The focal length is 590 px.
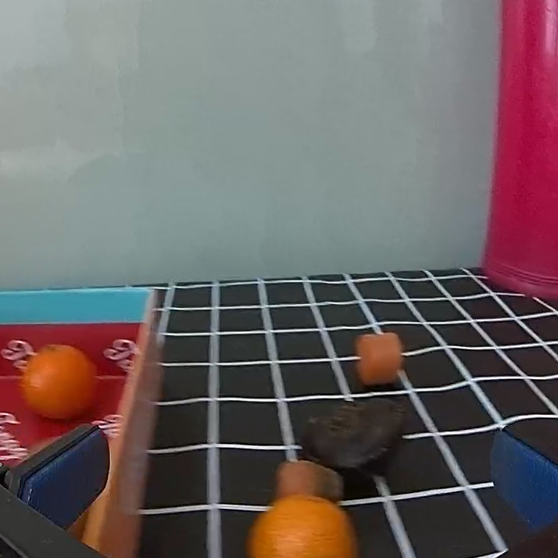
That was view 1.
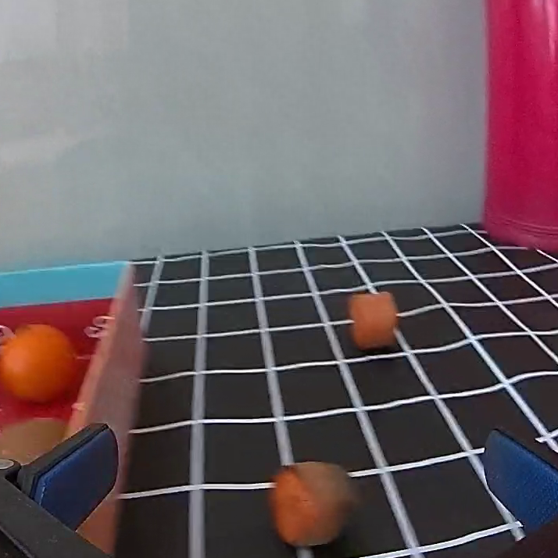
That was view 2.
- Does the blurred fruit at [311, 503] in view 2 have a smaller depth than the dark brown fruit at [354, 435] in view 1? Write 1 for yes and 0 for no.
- 1
